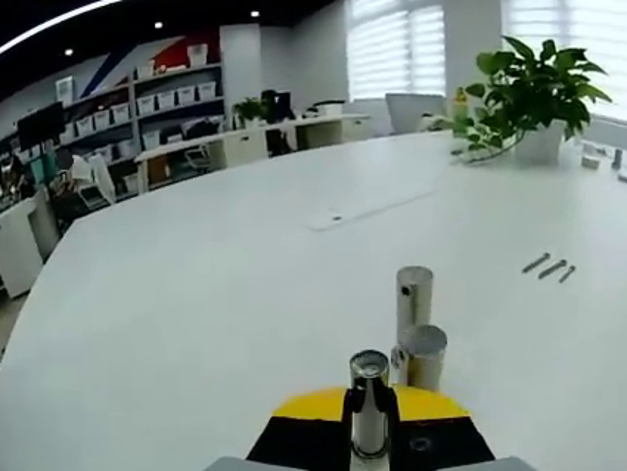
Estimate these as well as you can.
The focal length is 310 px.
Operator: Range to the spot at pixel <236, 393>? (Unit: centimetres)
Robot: Close to 17 centimetres.
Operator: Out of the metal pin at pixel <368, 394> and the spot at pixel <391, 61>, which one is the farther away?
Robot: My answer is the spot at pixel <391, 61>.
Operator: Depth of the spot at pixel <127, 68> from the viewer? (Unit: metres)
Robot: Maybe 4.02 metres.
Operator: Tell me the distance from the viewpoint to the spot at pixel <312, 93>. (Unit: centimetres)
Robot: 520 centimetres, roughly.
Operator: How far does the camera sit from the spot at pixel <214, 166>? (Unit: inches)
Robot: I'd say 131 inches.
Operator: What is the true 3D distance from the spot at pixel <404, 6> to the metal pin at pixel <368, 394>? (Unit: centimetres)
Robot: 410 centimetres or so.
